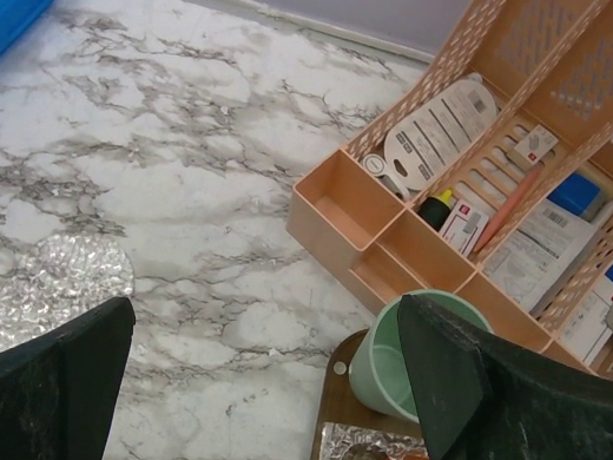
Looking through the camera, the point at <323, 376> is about 43.1 cm away.
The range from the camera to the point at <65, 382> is 9.7 cm.
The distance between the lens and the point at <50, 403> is 9.1 cm.
